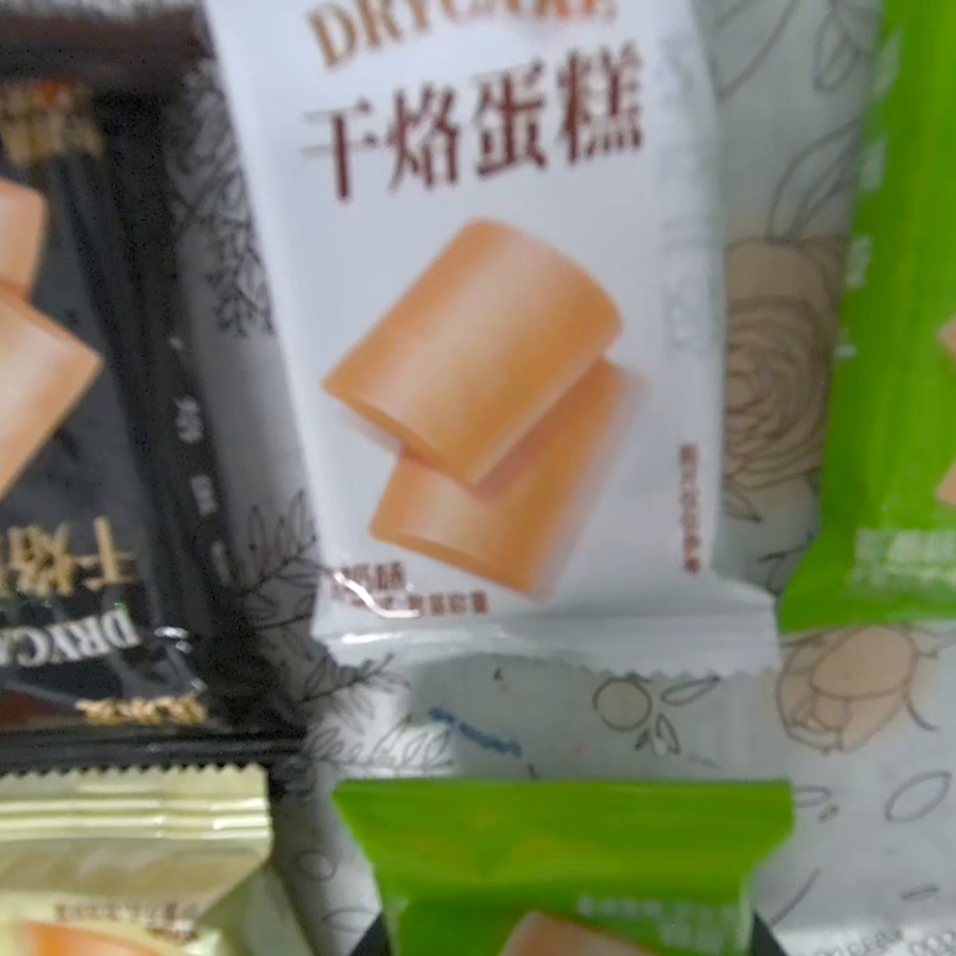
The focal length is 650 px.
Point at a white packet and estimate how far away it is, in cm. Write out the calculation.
Location: (480, 131)
Opposite edges: (282, 349), (721, 298)
Size in pixels = √((721 − 282)² + (349 − 298)²) = 442 px
Real size ≈ 4.2 cm
Depth = focal length × real size ÷ size in pixels = 650 × 4.2 ÷ 442 = 6.2 cm
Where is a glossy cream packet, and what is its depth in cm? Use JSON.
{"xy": [93, 892], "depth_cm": 8.2}
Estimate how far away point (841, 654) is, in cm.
8.3
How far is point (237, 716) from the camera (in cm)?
7.9
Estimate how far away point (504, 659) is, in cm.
8.8
